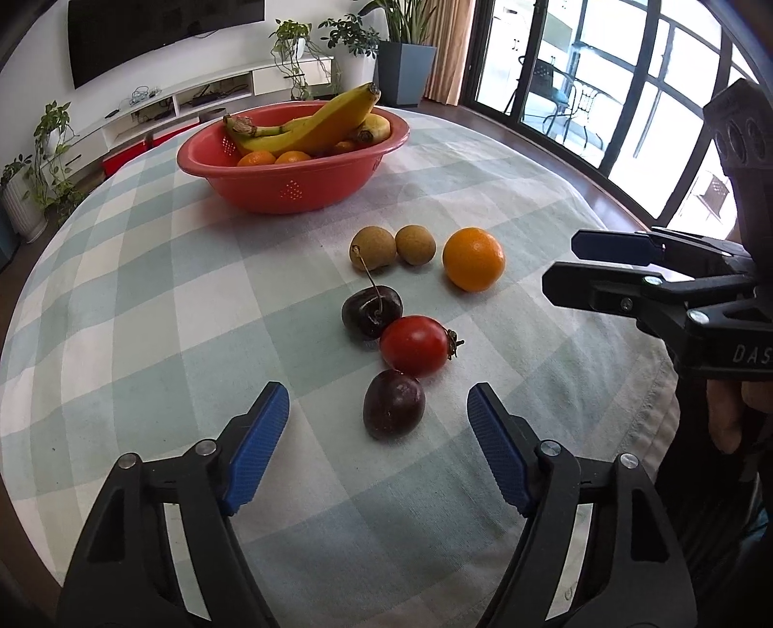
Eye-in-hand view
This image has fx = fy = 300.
camera range to the orange: 163 mm
the orange width (real): 38 mm
the desk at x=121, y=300 depth: 157 mm
depth at the red bowl: 178 mm
